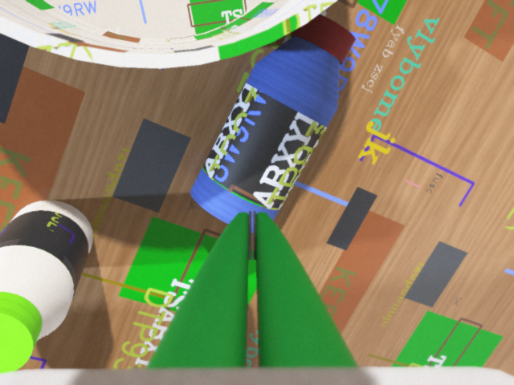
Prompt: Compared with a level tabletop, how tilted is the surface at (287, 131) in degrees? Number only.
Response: 1

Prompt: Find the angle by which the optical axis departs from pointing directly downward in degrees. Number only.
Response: 23

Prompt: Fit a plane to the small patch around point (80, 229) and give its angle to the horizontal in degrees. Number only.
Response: 89

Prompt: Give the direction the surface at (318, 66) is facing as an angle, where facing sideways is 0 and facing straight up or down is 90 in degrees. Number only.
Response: 62

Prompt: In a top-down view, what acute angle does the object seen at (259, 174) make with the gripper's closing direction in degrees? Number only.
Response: 61

